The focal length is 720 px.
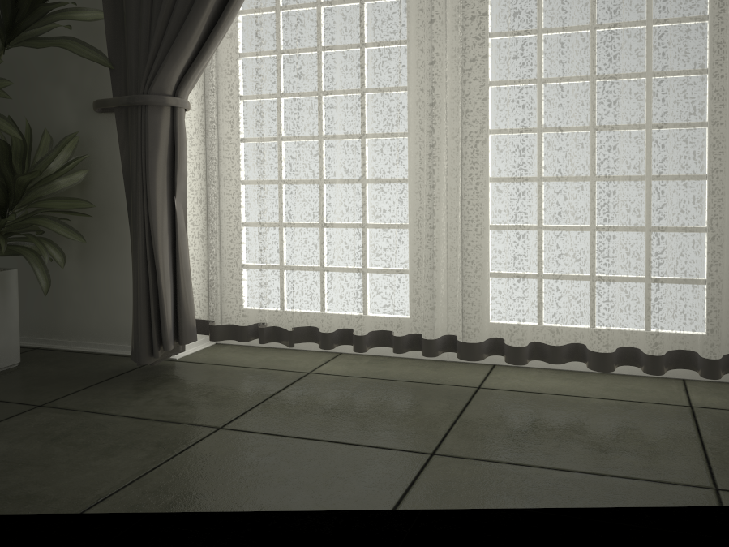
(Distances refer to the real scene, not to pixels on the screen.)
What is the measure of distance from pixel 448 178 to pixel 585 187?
42 centimetres

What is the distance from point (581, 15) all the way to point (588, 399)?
3.76 ft

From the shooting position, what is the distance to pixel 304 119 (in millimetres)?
2406

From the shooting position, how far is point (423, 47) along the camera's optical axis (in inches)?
88.5

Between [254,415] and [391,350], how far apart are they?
0.77 meters

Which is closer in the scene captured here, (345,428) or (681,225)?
(345,428)

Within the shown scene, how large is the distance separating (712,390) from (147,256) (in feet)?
5.97

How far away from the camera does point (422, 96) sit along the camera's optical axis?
89.5 inches

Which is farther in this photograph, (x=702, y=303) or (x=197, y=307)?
(x=197, y=307)

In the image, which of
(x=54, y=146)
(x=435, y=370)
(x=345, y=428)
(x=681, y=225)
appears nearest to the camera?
(x=345, y=428)

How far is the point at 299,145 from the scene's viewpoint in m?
2.41

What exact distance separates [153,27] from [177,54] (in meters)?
0.15

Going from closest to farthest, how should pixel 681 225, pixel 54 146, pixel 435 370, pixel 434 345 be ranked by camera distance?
1. pixel 681 225
2. pixel 434 345
3. pixel 435 370
4. pixel 54 146

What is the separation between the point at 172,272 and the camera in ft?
7.83

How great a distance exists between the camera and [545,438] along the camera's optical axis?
1858 millimetres

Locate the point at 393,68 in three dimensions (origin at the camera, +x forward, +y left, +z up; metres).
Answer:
(2.30, -0.10, 0.67)

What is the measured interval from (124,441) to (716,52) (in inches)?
73.9

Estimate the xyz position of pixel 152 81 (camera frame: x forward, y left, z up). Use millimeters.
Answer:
(2276, 689, 620)

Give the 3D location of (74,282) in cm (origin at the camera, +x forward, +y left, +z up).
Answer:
(287, 116, -4)

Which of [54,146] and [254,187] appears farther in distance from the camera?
[54,146]

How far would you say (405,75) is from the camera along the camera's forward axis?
2.23 m

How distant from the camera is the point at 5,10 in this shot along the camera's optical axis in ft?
7.56

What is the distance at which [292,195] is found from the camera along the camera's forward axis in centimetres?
244
